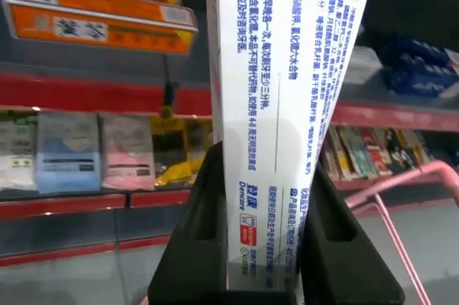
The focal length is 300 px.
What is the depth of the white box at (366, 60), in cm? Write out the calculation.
True size ≈ 6.1 cm
Opposite edges: (359, 84), (370, 48)
Size in pixels = √((370 − 359)² + (84 − 48)²) = 38 px
Depth = focal length × true size / size in pixels = 300 × 6.1 / 38 = 48.2 cm
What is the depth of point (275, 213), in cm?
8.5
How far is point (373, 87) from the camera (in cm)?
55.1
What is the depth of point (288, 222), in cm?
8.6
